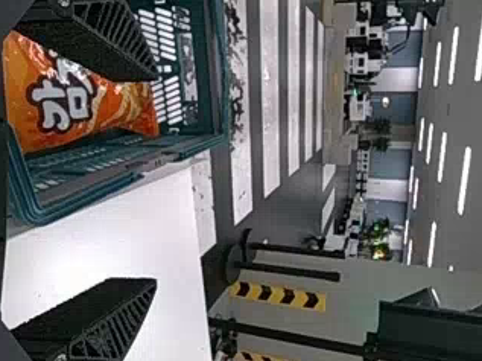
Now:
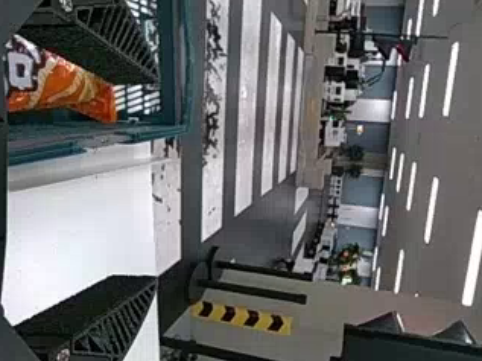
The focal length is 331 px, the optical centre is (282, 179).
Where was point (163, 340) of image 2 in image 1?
[208, 318]
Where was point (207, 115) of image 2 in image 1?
[232, 100]
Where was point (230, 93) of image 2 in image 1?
[252, 77]
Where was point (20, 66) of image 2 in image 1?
[77, 98]
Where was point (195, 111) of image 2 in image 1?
[220, 99]
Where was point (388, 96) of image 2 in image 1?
[414, 64]
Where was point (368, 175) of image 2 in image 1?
[396, 148]
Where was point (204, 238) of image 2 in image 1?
[237, 221]
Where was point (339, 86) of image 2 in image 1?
[362, 57]
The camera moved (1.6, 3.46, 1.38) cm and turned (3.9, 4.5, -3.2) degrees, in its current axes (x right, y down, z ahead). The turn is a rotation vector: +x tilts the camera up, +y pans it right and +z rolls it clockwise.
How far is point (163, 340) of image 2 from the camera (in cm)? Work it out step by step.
Same point in image 1: (208, 318)
Lens distortion: small
Corrected for the turn = (208, 318) rotated by (-3.9, -4.5, 3.2) degrees = (169, 343)
Parallax in x = 169 - 163 = 6 px, too small to triangulate
Depth by eye ≈ 177.8 cm
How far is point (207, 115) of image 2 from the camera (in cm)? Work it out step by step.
Same point in image 1: (232, 100)
Lens distortion: small
Corrected for the turn = (232, 100) rotated by (-3.9, -4.5, 3.2) degrees = (210, 119)
Parallax in y = 119 - 115 = 4 px, too small to triangulate
Depth by eye ≈ 251.8 cm
